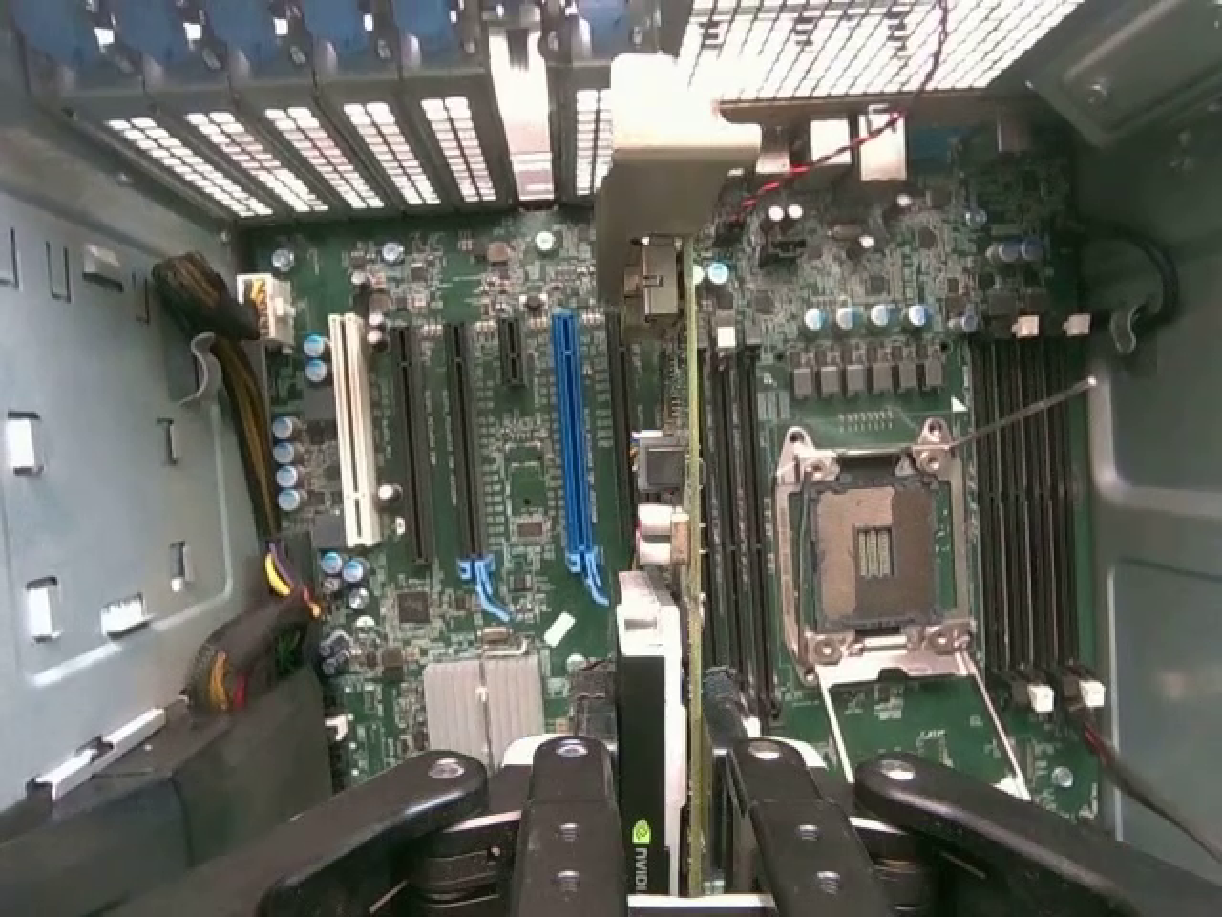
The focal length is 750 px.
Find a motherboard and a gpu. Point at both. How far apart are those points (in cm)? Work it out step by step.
Motherboard: pixel (497, 497), depth ≈ 29.3 cm
Gpu: pixel (653, 650), depth ≈ 12.7 cm
Gap in the image plane ≈ 5.4 cm
Depth gap = 29.3 − 12.7 = 16.6 cm
Distance = √(gap in the image plane² + depth gap²) = √(5.4² + 16.6²) = 17.5 cm
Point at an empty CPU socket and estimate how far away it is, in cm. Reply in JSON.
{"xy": [869, 554], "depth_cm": 29.8}
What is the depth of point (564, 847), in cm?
8.0
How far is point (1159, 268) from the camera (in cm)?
25.7
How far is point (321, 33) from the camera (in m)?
0.171
